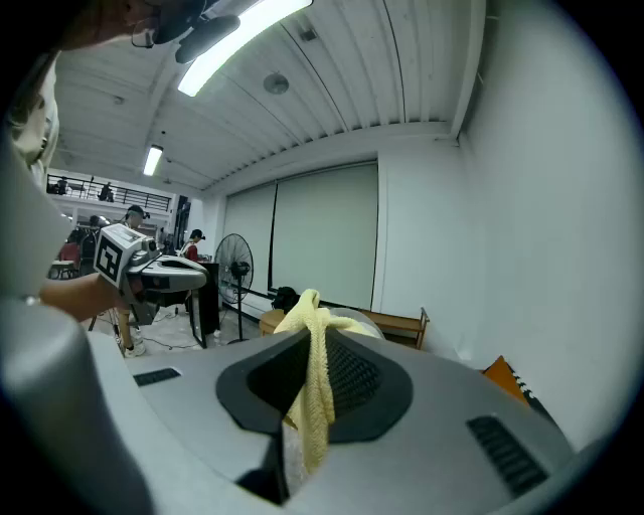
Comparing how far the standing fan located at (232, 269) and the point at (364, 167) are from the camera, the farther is the point at (364, 167).
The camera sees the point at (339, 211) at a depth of 2.15 metres.
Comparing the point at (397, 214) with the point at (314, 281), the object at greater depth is the point at (314, 281).
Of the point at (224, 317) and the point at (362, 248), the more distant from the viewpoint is the point at (224, 317).
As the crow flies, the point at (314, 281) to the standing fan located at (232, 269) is 1.16 metres.
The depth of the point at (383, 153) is 1.70 metres.
